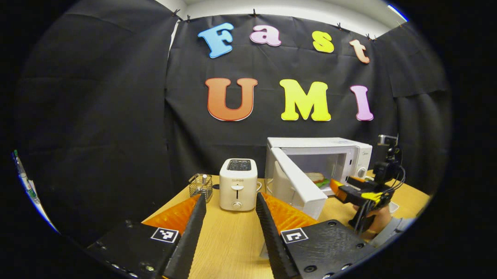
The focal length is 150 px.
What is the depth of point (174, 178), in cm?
85.0
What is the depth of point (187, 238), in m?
0.068
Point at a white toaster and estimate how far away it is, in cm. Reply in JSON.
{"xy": [238, 184], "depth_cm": 40.3}
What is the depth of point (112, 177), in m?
0.478
